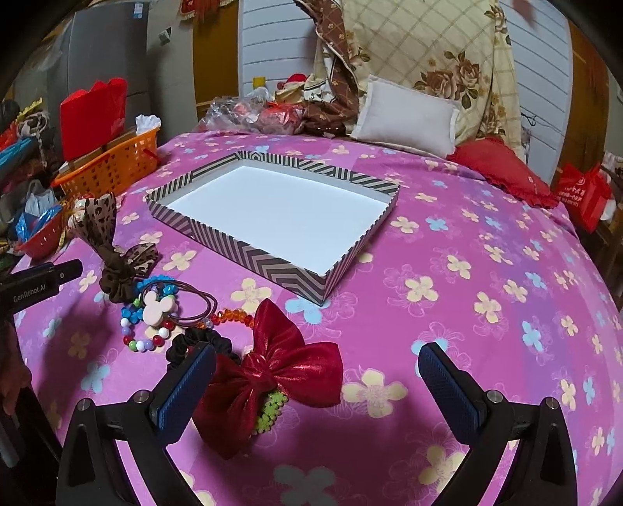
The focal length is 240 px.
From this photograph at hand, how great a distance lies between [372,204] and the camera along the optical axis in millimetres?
344

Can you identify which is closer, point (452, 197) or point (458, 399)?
point (458, 399)

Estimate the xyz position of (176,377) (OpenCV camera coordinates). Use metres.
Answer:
(-0.051, 0.038, 0.074)

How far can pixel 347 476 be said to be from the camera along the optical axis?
11.2 cm

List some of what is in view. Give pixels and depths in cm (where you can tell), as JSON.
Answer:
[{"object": "striped shallow box", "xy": [253, 255], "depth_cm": 21.4}, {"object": "orange bead bracelet", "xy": [234, 313]}, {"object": "red bow", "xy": [280, 366], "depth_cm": 14.7}, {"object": "black scrunchie", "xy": [191, 343]}, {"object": "leopard-print bow scrunchie", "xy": [103, 230]}, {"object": "mouse-shaped hair tie", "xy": [156, 306]}]

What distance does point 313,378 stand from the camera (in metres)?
0.148

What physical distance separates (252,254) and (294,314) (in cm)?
6.7

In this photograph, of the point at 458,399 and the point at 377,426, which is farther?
the point at 377,426

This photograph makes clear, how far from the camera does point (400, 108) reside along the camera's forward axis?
0.743m

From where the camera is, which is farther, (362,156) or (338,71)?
(338,71)

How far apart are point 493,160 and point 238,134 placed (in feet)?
2.953

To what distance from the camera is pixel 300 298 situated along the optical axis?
0.712 feet

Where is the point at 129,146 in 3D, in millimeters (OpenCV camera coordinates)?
(-449, -320, 392)

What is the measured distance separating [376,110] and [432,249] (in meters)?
0.815

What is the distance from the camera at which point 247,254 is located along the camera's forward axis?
220mm

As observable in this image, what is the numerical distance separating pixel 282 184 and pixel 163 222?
0.205m

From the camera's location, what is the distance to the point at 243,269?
243mm

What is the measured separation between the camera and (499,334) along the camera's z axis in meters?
0.186
